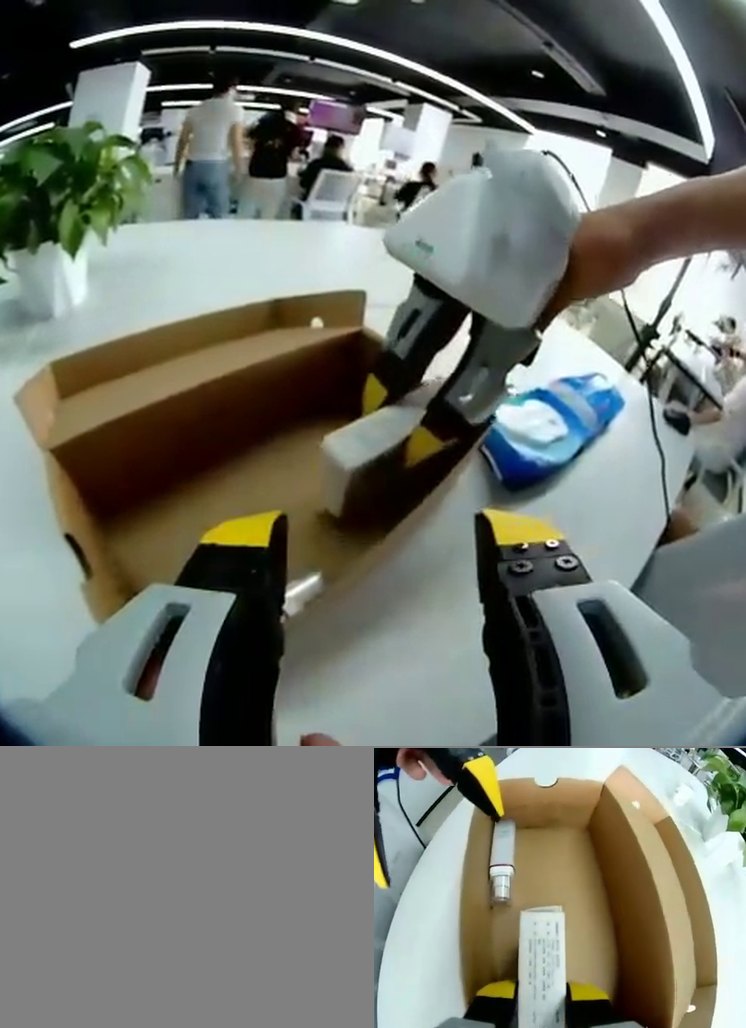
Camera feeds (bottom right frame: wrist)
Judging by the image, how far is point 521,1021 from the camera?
0.071m

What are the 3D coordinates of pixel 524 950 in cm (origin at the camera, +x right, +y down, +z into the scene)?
(-2.1, 3.7, 9.4)

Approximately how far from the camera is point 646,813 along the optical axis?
0.814 ft

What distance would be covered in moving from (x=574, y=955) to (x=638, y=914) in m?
0.083

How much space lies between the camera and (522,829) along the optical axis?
0.243 metres

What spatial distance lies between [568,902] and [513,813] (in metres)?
0.141

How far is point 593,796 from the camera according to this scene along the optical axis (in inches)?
8.07

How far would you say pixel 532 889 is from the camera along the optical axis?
0.673 feet

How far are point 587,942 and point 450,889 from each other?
186 mm

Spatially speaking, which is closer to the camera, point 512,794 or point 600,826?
point 512,794

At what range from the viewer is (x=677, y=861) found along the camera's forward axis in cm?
23.4

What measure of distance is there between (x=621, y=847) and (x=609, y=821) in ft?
0.135

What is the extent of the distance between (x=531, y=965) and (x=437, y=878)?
0.197 m

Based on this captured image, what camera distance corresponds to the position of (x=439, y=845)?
8.47 inches

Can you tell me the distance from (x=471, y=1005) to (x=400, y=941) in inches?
7.73

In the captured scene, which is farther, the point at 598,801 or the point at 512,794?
the point at 598,801

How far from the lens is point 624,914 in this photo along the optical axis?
0.181 m

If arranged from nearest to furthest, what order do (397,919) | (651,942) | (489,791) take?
1. (489,791)
2. (651,942)
3. (397,919)

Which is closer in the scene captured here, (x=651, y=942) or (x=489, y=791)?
(x=489, y=791)

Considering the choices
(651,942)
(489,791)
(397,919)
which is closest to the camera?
(489,791)

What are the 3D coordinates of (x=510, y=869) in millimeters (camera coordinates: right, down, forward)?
(-55, -22, 185)

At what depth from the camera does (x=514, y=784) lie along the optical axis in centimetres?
17.1

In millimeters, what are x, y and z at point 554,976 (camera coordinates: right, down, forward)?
(-2, 51, 88)
